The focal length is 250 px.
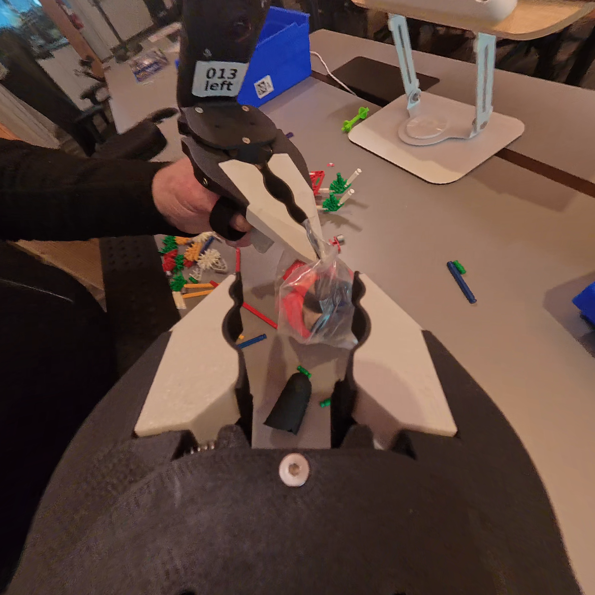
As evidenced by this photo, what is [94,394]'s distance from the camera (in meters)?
0.292

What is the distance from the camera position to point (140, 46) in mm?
1993

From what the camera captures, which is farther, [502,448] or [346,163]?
[346,163]

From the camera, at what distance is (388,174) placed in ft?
1.280

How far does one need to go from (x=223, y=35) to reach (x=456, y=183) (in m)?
0.328

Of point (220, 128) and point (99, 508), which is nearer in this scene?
point (99, 508)

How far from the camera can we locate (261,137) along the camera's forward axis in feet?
0.659

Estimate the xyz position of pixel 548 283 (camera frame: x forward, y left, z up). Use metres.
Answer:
(0.257, -0.258, 0.014)

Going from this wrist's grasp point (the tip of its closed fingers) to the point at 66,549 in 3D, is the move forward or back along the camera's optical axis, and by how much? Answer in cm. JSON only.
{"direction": "back", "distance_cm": 11.0}

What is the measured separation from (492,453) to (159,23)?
675.0cm

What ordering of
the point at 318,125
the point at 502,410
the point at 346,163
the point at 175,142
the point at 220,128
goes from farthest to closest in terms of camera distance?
the point at 175,142, the point at 318,125, the point at 346,163, the point at 502,410, the point at 220,128

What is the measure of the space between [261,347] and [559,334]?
29.9cm

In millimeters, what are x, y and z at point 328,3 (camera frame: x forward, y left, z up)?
(2082, -262, 2452)

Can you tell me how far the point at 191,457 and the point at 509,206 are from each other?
1.348ft

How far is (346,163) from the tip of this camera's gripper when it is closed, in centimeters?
36.1

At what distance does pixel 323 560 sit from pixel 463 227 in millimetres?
365

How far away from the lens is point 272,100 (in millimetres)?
612

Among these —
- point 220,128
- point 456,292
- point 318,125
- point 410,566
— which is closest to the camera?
point 410,566

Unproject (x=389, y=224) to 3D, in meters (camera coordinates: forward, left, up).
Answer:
(0.345, -0.127, 0.100)

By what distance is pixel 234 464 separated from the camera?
5.0 cm

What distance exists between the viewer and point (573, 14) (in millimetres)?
189

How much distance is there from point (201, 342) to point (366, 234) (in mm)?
310

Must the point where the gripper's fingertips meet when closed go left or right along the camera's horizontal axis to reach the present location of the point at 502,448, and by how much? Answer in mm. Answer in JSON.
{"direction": "right", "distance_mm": 46}

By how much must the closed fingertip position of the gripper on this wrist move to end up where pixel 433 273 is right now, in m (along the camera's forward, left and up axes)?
(0.142, -0.160, 0.013)

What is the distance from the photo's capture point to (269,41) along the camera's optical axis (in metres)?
0.525

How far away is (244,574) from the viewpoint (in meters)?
0.038
